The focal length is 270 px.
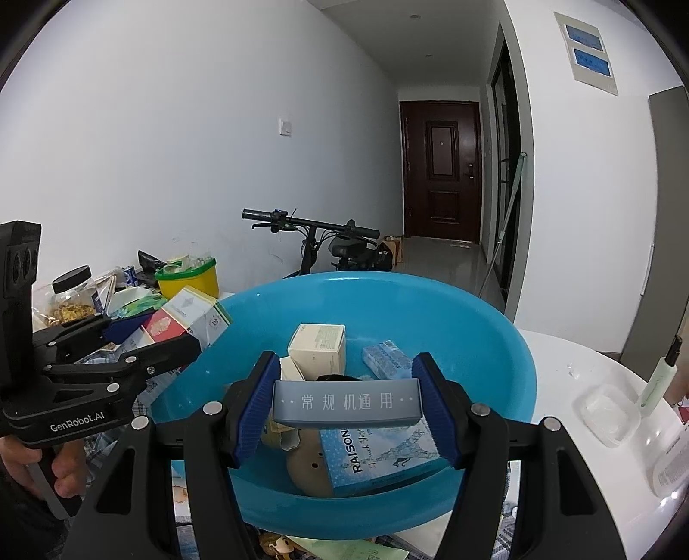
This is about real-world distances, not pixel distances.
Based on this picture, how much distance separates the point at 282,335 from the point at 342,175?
180.8 centimetres

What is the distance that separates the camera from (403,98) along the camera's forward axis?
10.456ft

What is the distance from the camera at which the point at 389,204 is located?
3.187 meters

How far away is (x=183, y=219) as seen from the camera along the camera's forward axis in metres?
0.783

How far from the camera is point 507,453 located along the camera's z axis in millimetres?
50

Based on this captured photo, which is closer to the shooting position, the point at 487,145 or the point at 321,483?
the point at 321,483

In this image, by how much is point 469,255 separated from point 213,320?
3.626m

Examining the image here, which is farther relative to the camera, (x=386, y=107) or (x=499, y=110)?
(x=386, y=107)

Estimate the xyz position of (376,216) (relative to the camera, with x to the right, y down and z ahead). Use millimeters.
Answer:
(358, -769, 2731)

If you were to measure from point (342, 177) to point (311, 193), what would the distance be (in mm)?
497

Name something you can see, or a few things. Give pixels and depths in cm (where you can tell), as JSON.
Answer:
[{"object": "basin", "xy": [495, 344], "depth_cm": 21.4}, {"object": "small blue pack", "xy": [385, 359], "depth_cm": 30.4}, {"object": "clear lid", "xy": [607, 413]}, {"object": "blue RAISON box", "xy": [379, 452], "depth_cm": 16.5}, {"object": "bicycle", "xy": [336, 245]}, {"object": "cream carton", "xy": [316, 349], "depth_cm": 27.3}]

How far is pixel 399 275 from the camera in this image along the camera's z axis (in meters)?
0.363

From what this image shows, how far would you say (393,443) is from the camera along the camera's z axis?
17.1cm

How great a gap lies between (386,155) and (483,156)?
59.61 inches

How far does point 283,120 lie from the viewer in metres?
1.160

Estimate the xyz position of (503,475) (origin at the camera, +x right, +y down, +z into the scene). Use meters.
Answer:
(0.038, 0.045, 0.043)

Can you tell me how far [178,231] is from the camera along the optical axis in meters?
0.772

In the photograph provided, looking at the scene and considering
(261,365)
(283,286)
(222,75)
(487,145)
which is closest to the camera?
(261,365)
